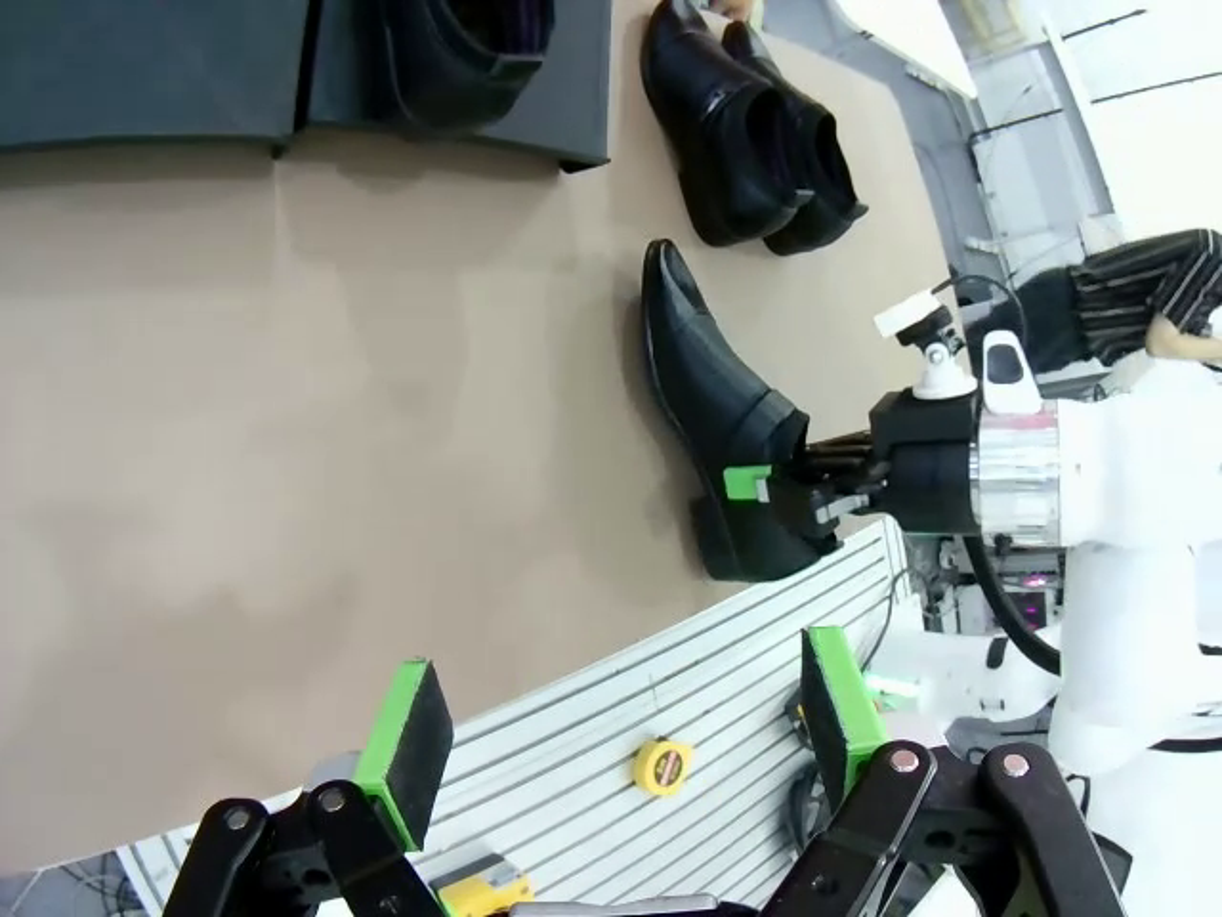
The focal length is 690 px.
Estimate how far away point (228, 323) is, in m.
0.352
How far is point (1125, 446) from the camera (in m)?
0.318
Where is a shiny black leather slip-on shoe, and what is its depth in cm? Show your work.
Pixel: (732, 421)
Endpoints: (670, 423), (778, 391)
Size in the image = √((778 − 670)² + (423 − 391)²) = 113 px
Real size ≈ 8.3 cm
Depth = focal length × real size / size in the image = 690 × 8.3 / 113 = 50.7 cm
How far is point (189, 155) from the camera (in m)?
0.336
